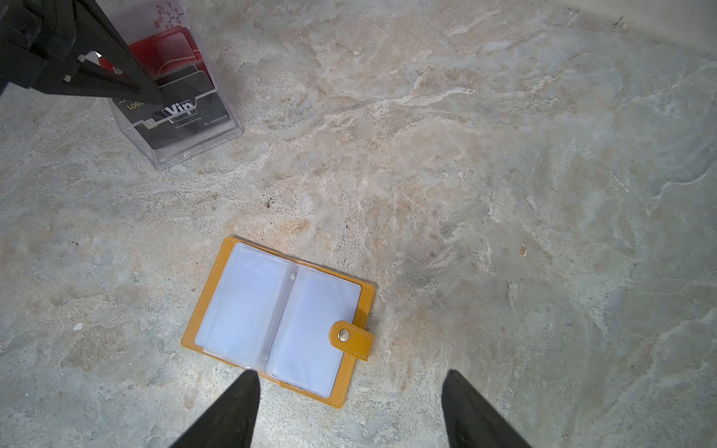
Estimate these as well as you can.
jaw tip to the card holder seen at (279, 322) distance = 152mm
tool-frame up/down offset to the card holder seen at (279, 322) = 79mm down
